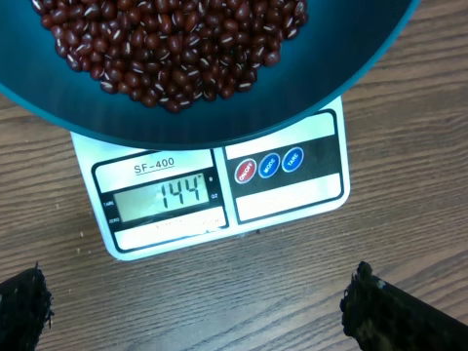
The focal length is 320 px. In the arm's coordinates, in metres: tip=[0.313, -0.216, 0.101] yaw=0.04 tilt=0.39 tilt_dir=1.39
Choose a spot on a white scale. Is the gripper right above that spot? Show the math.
White scale: pixel (177, 199)
Where the gripper would land: (188, 220)
Offset right in the picture ≈ -0.005 m
Offset up in the picture ≈ 0.013 m
Picture right, in the arm's axes = (cos(yaw), sin(yaw)) = (cos(0.04), sin(0.04)) = (0.999, 0.040)
Picture up, in the arm's axes = (-sin(yaw), cos(yaw)) = (-0.040, 0.999)
Move = offset right · picture right + offset up · picture up = -0.005 · (0.999, 0.040) + 0.013 · (-0.040, 0.999) = (-0.006, 0.013) m
Goal = tip + move = (0.313, -0.216) + (-0.006, 0.013) = (0.307, -0.203) m
Length of the move = √((-0.006)² + 0.013²) = 0.014 m
Lined up (within 0.02 m)? 0.014 < 0.02, so yes
